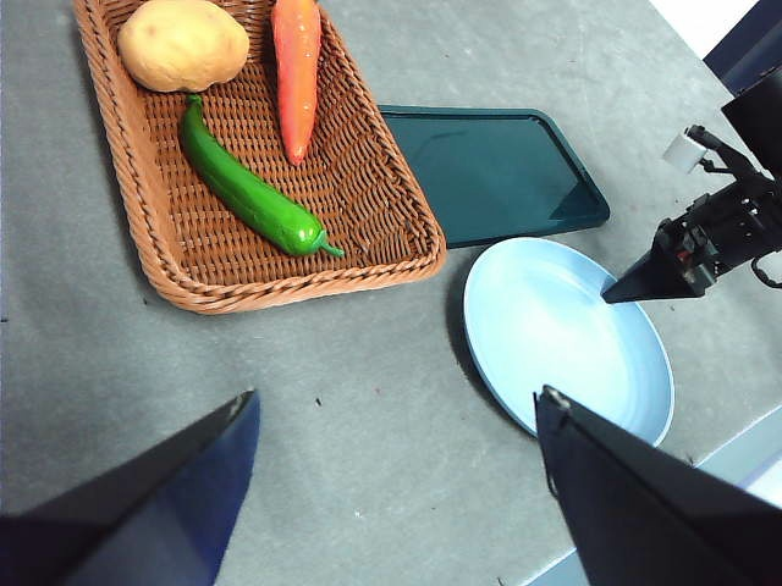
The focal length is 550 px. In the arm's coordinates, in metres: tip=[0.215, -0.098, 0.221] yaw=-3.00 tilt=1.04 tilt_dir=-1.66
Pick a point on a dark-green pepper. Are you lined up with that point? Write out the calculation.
Dark-green pepper: pixel (277, 219)
Spot straight below the gripper: (251, 573)
Error right in the image ≈ -0.024 m (measured parallel to the ground, though from here the point appears right of the landing spot)
Error up in the image ≈ 0.201 m
Image right, in the arm's axes = (cos(yaw), sin(yaw)) = (cos(-3.00), sin(-3.00)) = (-0.990, -0.141)
Image up, in the arm's axes = (-sin(yaw), cos(yaw)) = (0.141, -0.990)
Move = error right × image right + error up × image up = -0.024 × (-0.990, -0.141) + 0.201 × (0.141, -0.990) = (0.052, -0.196) m
Goal = tip + move = (0.215, -0.098) + (0.052, -0.196) = (0.267, -0.294) m
Distance to move = √(0.052² + (-0.196)²) = 0.203 m
Lined up (within 0.02 m)? 0.203 ≥ 0.02, so no
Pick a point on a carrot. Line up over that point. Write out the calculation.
Carrot: pixel (295, 18)
Spot straight below the gripper: (251, 573)
Error right in the image ≈ -0.039 m (measured parallel to the ground, though from here the point appears right of the landing spot)
Error up in the image ≈ 0.384 m
Image right, in the arm's axes = (cos(yaw), sin(yaw)) = (cos(-3.00), sin(-3.00)) = (-0.990, -0.141)
Image up, in the arm's axes = (-sin(yaw), cos(yaw)) = (0.141, -0.990)
Move = error right × image right + error up × image up = -0.039 × (-0.990, -0.141) + 0.384 × (0.141, -0.990) = (0.093, -0.375) m
Goal = tip + move = (0.215, -0.098) + (0.093, -0.375) = (0.308, -0.473) m
Distance to move = √(0.093² + (-0.375)²) = 0.386 m
Lined up before the move (within 0.02 m)? 0.386 ≥ 0.02, so no
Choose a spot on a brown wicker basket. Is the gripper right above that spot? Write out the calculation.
Brown wicker basket: pixel (204, 261)
Spot straight below the gripper: (251, 573)
Error right in the image ≈ -0.062 m
Error up in the image ≈ 0.180 m
Image right, in the arm's axes = (cos(yaw), sin(yaw)) = (cos(-3.00), sin(-3.00)) = (-0.990, -0.141)
Image up, in the arm's axes = (-sin(yaw), cos(yaw)) = (0.141, -0.990)
Move = error right × image right + error up × image up = -0.062 × (-0.990, -0.141) + 0.180 × (0.141, -0.990) = (0.087, -0.169) m
Goal = tip + move = (0.215, -0.098) + (0.087, -0.169) = (0.302, -0.267) m
Distance to move = √(0.087² + (-0.169)²) = 0.190 m
Lined up (within 0.02 m)? 0.190 ≥ 0.02, so no
